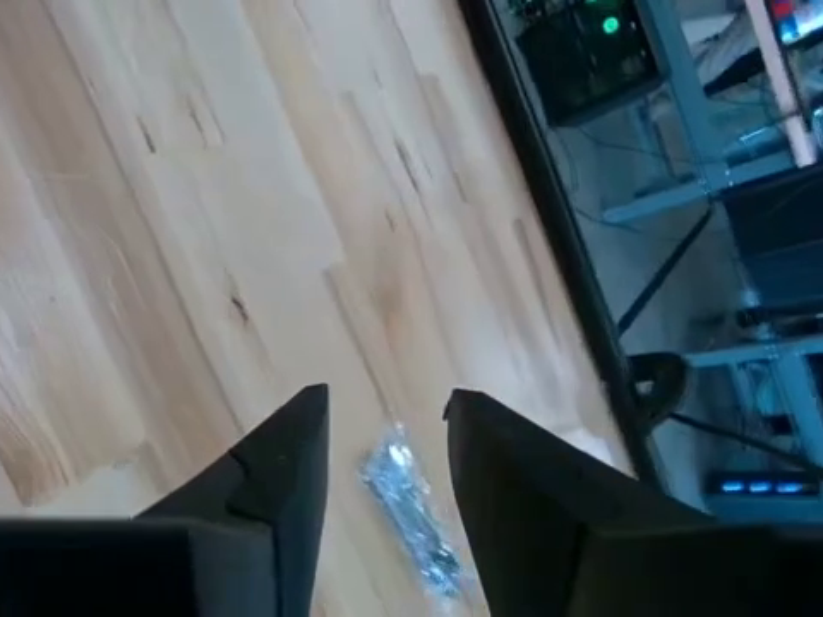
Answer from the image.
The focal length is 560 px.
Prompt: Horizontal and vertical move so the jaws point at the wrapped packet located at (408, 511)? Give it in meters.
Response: Adjust 0.024 m right and 0.133 m down.

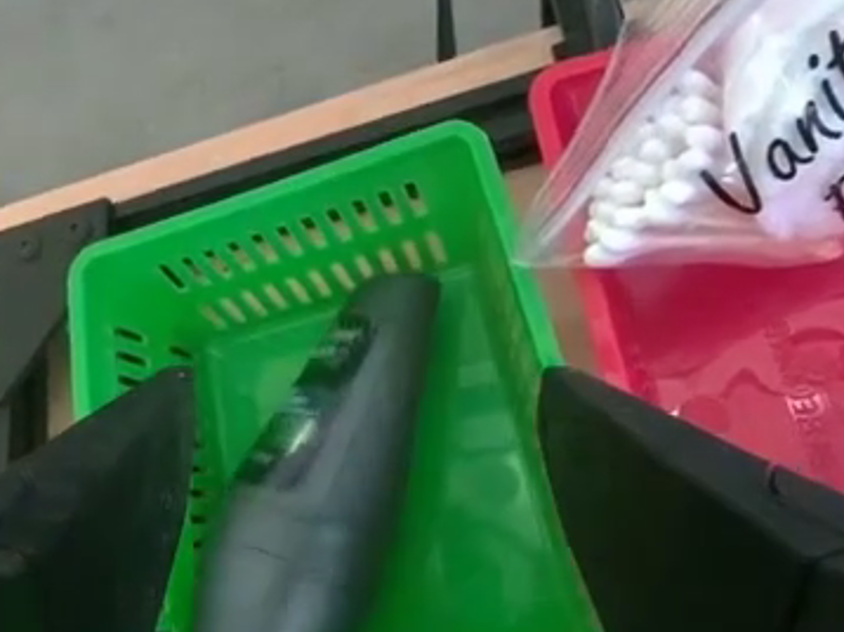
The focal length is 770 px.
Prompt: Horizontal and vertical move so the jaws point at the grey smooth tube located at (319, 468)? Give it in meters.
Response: Adjust 0.008 m left and 0.054 m down.

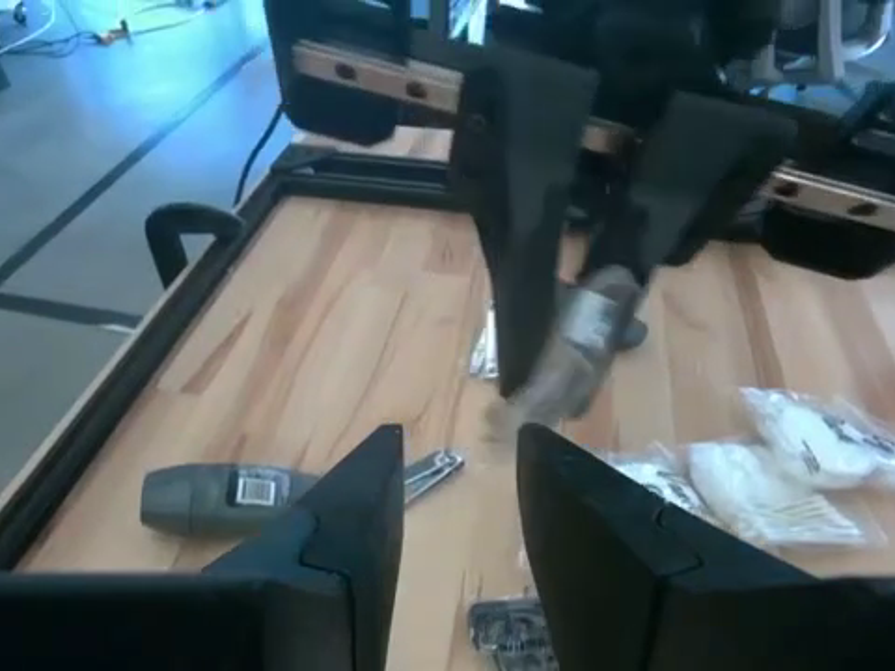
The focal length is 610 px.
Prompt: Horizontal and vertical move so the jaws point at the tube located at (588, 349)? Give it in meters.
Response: Adjust 0.028 m right and 0.009 m up.

